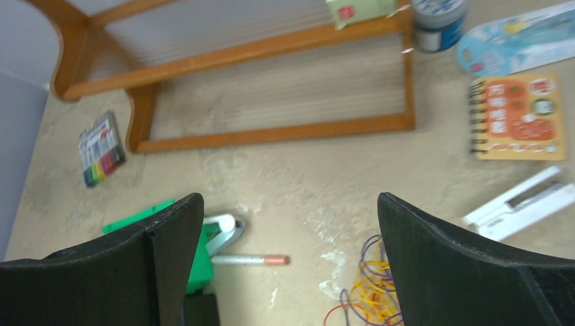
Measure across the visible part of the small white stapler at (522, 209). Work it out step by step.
Real size ≈ 3.8 cm
Opposite edges: (511, 189), (530, 224)
Size in the image = √((530 − 511)² + (224 − 189)²) = 40 px
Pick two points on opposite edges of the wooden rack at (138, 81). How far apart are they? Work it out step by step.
Real size ≈ 50.3 cm
Opposite edges: (53, 76), (411, 76)
Size in the image = 411 − 53 = 358 px
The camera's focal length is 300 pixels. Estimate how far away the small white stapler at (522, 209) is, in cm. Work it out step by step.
Depth = focal length × real size / size in the image = 300 × 3.8 / 40 = 28.5 cm
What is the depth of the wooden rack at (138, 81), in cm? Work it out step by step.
Depth = focal length × real size / size in the image = 300 × 50.3 / 358 = 42.2 cm
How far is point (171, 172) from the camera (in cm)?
52.6
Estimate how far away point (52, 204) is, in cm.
63.5
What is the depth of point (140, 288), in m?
0.09
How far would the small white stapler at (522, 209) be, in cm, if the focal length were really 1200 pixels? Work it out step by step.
Depth = focal length × real size / size in the image = 1200 × 3.8 / 40 = 114.0 cm
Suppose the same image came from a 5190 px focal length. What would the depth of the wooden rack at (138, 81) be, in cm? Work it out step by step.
Depth = focal length × real size / size in the image = 5190 × 50.3 / 358 = 729.2 cm
